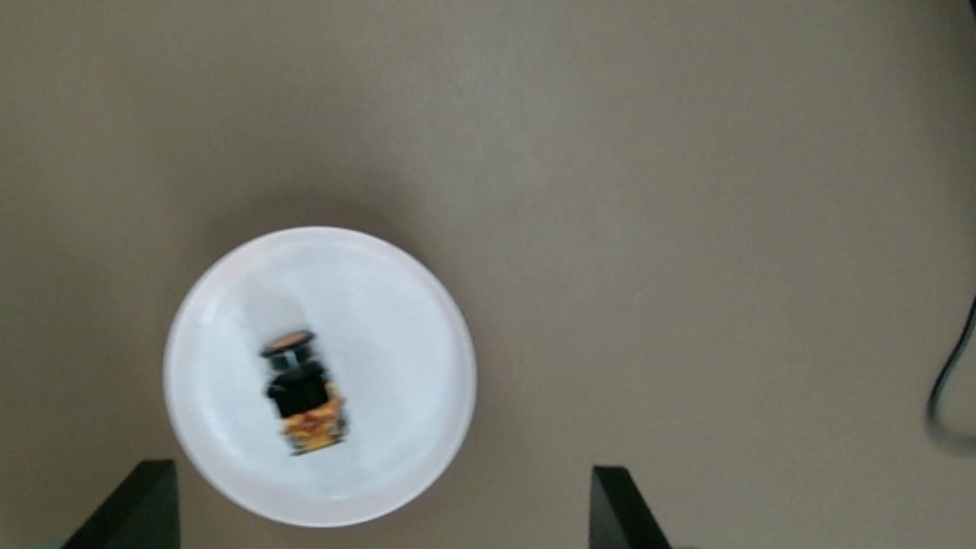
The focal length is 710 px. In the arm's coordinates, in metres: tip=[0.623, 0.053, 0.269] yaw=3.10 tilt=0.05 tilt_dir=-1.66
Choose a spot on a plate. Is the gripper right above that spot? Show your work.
Plate: at (393, 346)
Spot straight below the gripper: (414, 297)
Gap right in the picture ~ -0.013 m
Gap up in the picture ~ -0.031 m
Picture right, in the arm's axes = (cos(yaw), sin(yaw)) = (cos(3.10), sin(3.10)) = (-0.999, 0.042)
Picture up, in the arm's axes = (-sin(yaw), cos(yaw)) = (-0.042, -0.999)
Move = gap right * picture right + gap up * picture up = -0.013 * (-0.999, 0.042) + (-0.031) * (-0.042, -0.999) = (0.014, 0.030) m
Goal = tip + move = (0.623, 0.053) + (0.014, 0.030) = (0.637, 0.083) m
Length of the move = sqrt(0.014**2 + 0.030**2) = 0.033 m
Lined up (within 0.02 m)? 0.033 >= 0.02, so no
